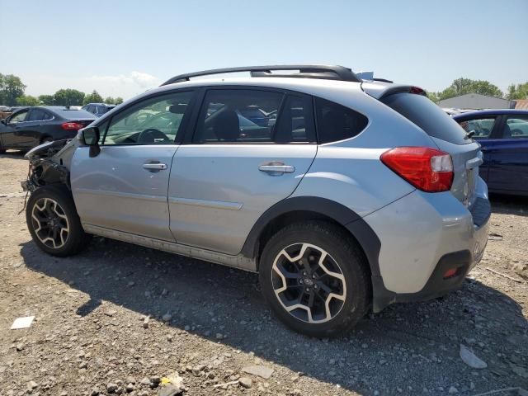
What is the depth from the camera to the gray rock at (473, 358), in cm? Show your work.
Opposite edges: (460, 345), (485, 368)
Real size across the view ~ 21.2 cm
Size in the image = sqrt((485 - 460)**2 + (368 - 345)**2) = 34 px
Focal length ~ 400 px
Distance from the camera = focal length * real size / size in the image = 400 * 21.2 / 34 = 249.4 cm
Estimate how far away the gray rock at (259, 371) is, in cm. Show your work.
Opposite edges: (243, 367), (271, 375)
Real size across the view ~ 17.8 cm
Size in the image = sqrt((271 - 243)**2 + (375 - 367)**2) = 29 px
Distance from the camera = focal length * real size / size in the image = 400 * 17.8 / 29 = 245.5 cm
